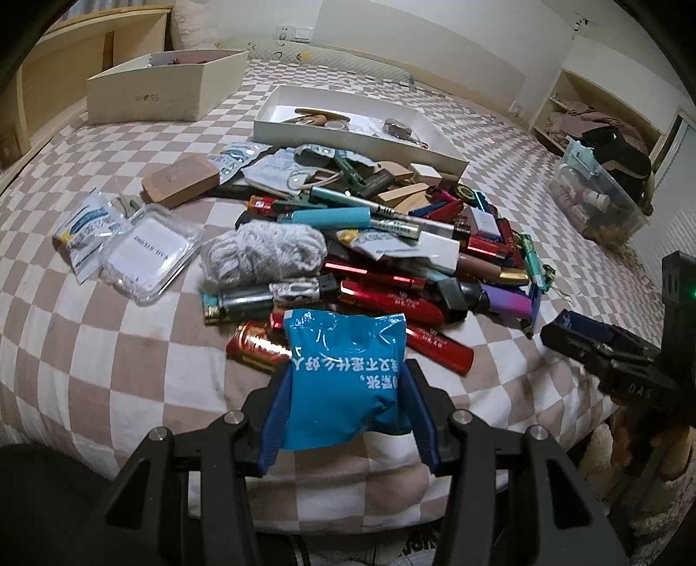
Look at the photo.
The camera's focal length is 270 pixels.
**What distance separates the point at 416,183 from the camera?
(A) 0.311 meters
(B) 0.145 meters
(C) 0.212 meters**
(A)

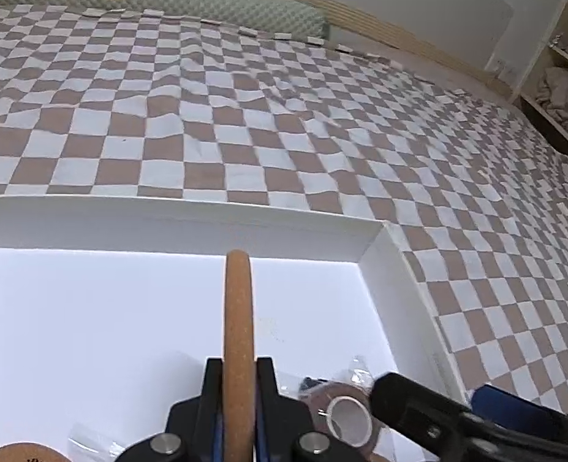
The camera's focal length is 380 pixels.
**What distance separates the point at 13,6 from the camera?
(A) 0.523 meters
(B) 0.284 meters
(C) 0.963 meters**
(A)

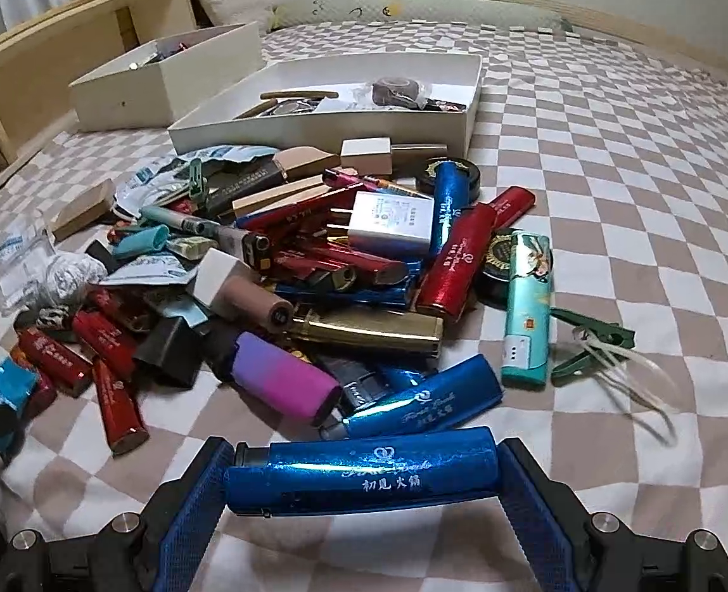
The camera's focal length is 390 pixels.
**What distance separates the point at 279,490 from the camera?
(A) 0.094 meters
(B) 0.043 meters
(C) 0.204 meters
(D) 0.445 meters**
(A)

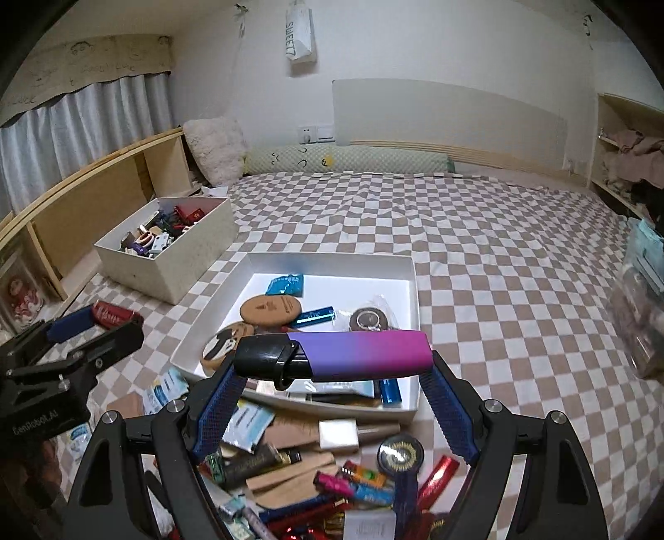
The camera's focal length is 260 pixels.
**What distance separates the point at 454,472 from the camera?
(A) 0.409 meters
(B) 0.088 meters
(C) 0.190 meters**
(C)

